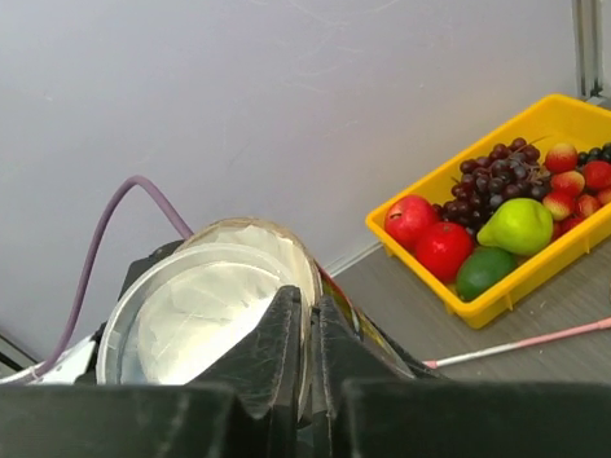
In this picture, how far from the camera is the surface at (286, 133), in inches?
Its depth is about 28.8 inches.
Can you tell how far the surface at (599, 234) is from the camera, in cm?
61.6 centimetres or so.
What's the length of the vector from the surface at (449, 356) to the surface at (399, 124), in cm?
Around 36.9 centimetres, point to point.
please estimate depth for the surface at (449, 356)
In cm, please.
Somewhere near 60.6 centimetres.
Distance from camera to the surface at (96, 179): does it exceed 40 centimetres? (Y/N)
Y
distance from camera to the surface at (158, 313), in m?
0.160 metres or so.
